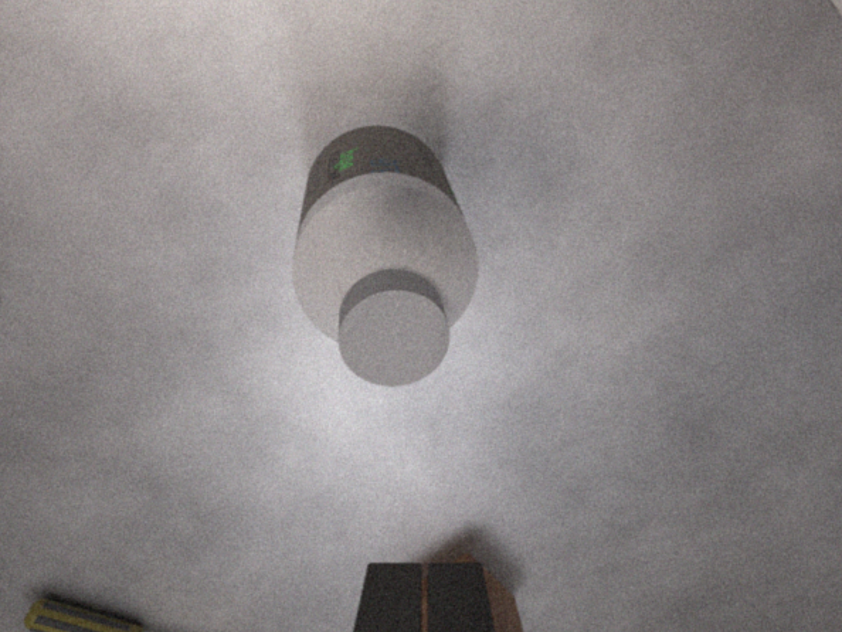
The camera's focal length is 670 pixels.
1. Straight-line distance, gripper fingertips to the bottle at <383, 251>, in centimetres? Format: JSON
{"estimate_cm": 9.9}
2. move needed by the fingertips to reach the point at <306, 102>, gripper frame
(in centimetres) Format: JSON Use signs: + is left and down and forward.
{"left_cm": 5.0, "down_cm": -4.3, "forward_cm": 20.5}
